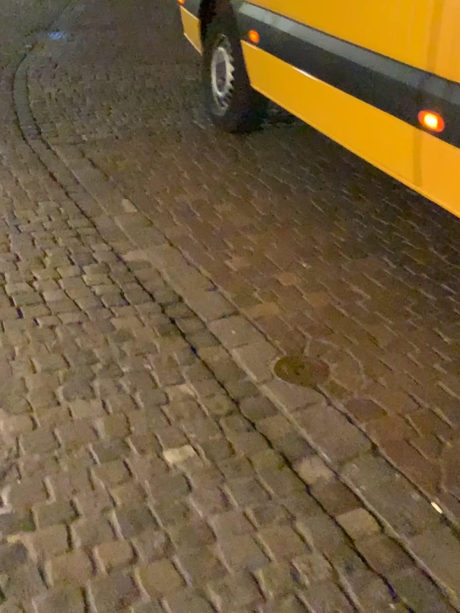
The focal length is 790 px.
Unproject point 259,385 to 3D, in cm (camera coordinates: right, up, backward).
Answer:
(9, -25, -244)

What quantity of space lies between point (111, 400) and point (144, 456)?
283 millimetres

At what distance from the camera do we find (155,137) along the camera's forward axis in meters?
4.88

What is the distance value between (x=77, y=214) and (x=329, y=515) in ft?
7.31

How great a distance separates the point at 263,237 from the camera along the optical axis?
11.6 feet

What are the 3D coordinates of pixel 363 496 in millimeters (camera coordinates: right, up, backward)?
(339, -484, -1991)

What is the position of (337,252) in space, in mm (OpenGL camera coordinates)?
(458, 231, -3392)

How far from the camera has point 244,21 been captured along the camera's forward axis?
14.7 feet

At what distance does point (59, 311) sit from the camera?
2812 mm

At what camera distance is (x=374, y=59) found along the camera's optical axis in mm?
3182

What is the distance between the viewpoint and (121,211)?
3.78 meters

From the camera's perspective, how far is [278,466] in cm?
209

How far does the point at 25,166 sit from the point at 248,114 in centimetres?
142

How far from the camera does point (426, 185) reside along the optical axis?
300 cm

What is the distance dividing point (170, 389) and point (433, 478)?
817 millimetres

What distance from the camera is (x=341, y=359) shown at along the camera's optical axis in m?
2.57

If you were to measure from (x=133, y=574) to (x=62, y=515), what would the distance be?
259 millimetres
